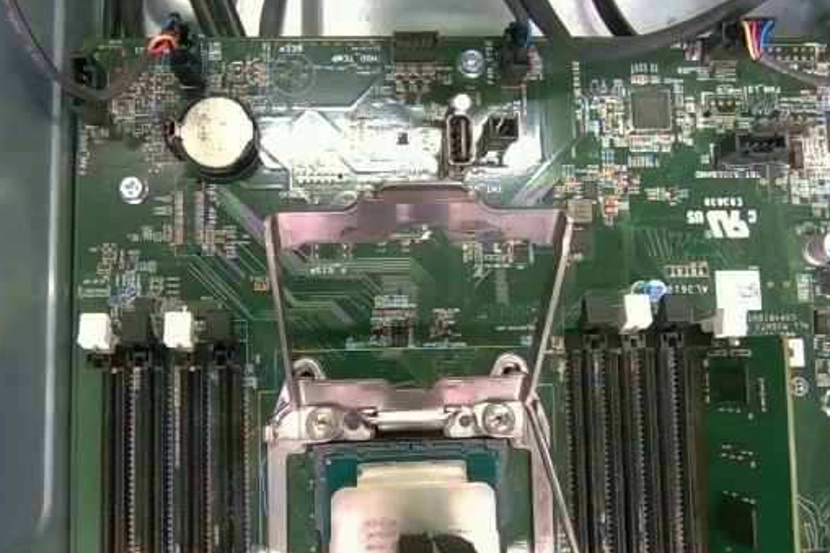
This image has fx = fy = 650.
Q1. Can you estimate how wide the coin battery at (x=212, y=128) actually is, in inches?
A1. 1.0 inches

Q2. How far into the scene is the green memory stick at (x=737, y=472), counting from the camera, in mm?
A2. 159 millimetres

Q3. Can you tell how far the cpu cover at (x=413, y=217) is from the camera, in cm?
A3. 17.9 centimetres

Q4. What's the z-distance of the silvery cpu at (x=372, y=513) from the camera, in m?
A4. 0.165 metres

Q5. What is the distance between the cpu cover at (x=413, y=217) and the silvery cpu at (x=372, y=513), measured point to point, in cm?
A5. 7.9 centimetres

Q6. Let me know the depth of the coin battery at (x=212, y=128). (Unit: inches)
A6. 6.9 inches

